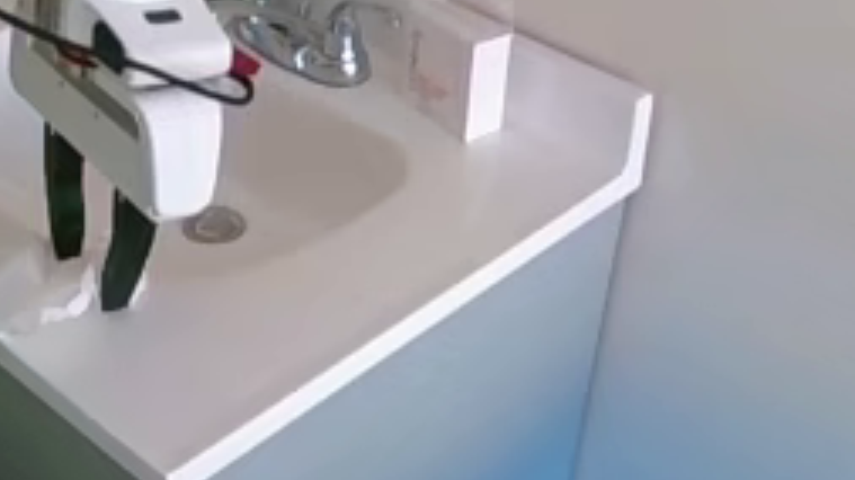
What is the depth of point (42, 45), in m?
0.828
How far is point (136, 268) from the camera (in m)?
0.822
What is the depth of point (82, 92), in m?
0.789
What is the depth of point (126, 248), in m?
0.805
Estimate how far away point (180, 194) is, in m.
0.744
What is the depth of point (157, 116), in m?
0.718
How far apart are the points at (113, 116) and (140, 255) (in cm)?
9.6
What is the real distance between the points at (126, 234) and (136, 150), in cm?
7.0
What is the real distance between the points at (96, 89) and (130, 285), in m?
0.127
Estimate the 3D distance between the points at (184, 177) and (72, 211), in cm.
16.2
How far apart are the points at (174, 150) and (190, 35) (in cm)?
6.4
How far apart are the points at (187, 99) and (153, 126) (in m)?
0.025
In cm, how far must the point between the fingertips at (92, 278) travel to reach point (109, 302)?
4.4
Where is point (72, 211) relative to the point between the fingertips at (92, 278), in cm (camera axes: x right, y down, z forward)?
-1.5, -4.4, 0.9
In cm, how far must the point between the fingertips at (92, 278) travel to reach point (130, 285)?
4.7
